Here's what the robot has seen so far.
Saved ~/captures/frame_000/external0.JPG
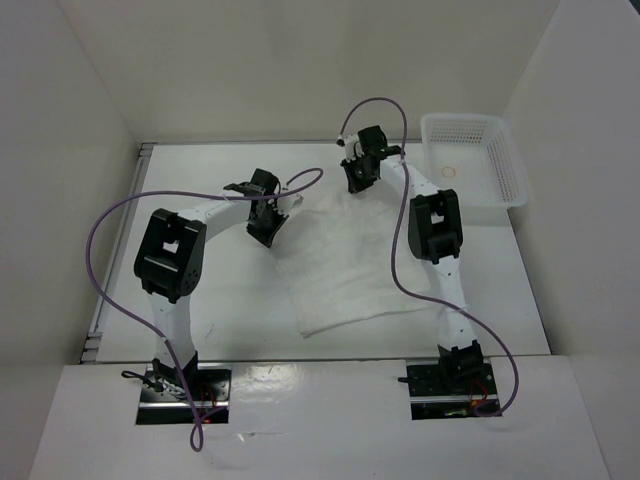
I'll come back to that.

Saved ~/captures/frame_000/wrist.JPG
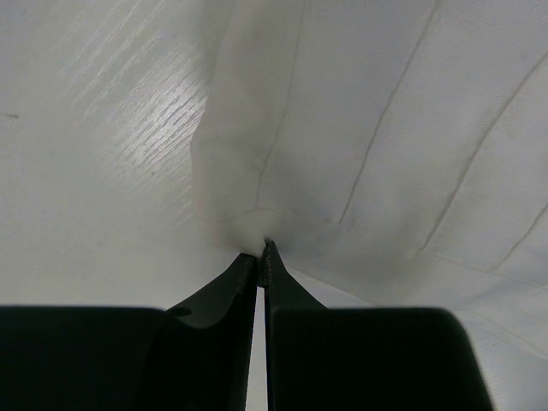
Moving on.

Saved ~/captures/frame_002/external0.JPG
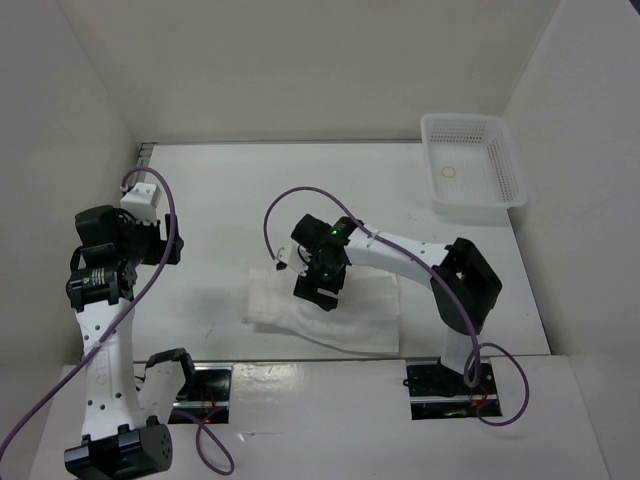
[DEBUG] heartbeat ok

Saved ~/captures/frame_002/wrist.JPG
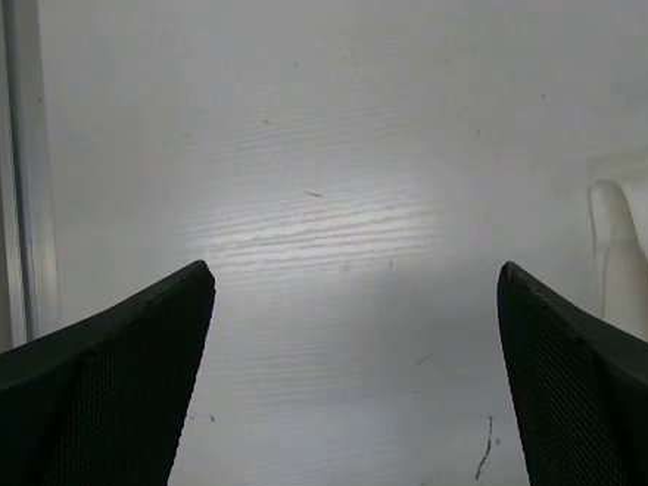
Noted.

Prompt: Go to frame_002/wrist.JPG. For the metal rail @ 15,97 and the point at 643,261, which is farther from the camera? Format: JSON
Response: {"result": "metal rail @ 15,97"}

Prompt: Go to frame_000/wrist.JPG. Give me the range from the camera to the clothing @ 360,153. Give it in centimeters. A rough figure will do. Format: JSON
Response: {"result_cm": 13}

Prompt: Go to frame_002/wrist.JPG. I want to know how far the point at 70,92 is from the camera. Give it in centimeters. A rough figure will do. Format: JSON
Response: {"result_cm": 40}

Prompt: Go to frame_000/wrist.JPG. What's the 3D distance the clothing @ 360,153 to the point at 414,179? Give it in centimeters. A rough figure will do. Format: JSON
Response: {"result_cm": 3}

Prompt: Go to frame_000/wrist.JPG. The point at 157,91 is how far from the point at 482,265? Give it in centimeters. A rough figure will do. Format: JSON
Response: {"result_cm": 16}

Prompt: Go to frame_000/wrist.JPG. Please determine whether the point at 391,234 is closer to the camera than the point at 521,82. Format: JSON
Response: {"result": false}

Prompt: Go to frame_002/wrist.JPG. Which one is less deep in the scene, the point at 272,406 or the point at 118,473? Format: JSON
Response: {"result": "point at 118,473"}

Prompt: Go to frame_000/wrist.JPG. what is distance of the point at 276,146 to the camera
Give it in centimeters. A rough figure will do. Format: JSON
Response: {"result_cm": 13}

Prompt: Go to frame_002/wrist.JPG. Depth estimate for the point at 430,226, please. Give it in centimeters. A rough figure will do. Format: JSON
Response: {"result_cm": 37}

